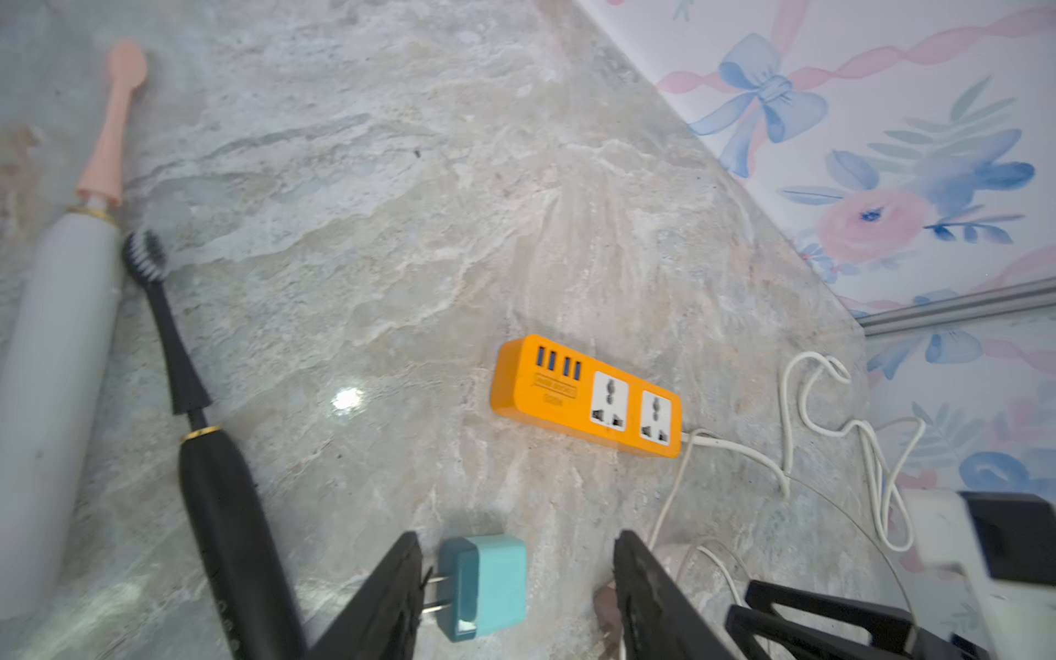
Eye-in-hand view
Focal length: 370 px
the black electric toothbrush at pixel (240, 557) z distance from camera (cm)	15.2
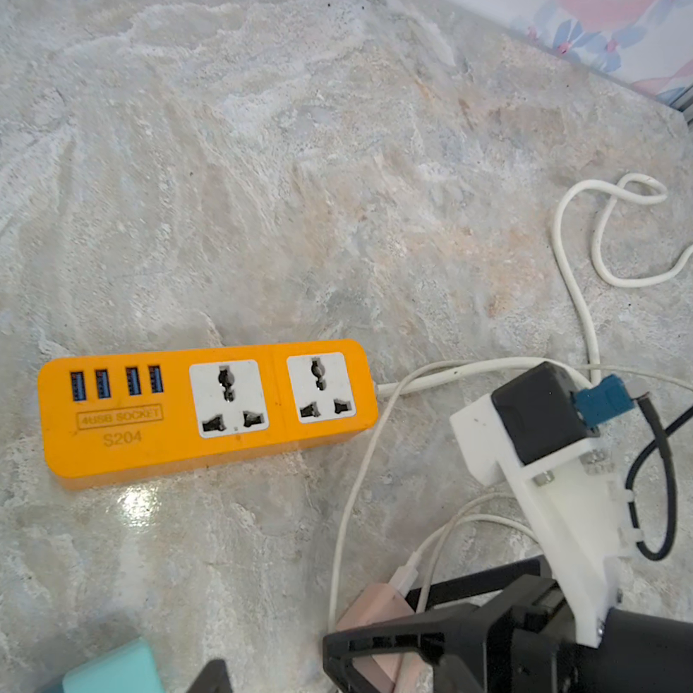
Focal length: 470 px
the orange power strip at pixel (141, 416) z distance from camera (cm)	20.9
